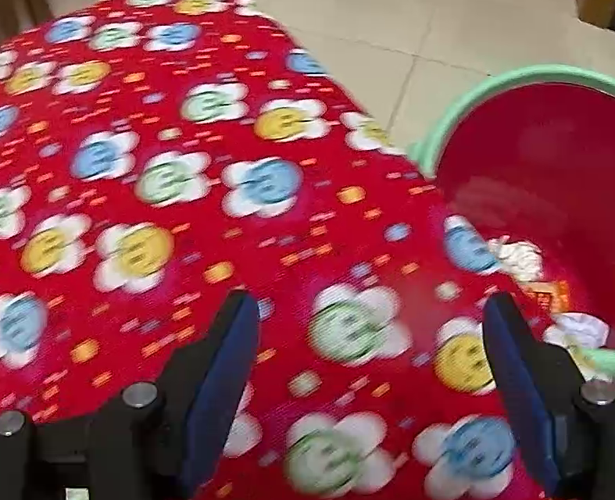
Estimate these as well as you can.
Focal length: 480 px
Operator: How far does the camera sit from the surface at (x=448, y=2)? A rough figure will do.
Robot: 51 in
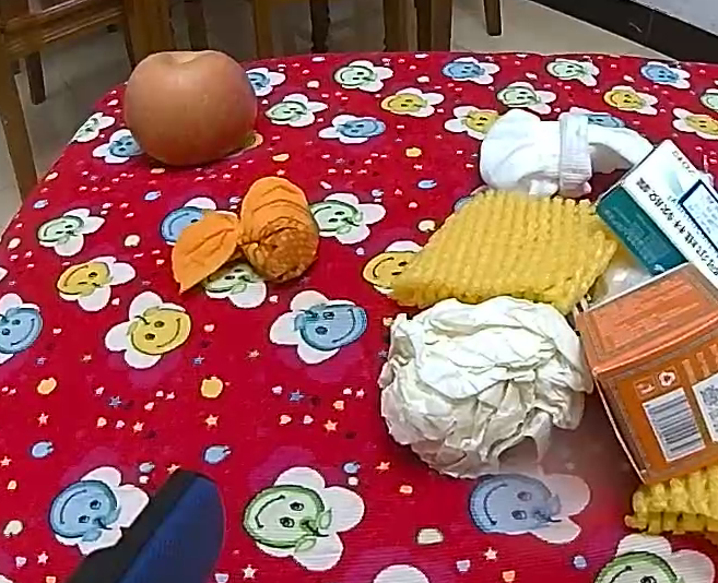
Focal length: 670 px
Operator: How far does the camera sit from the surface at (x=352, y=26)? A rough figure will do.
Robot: 75 in
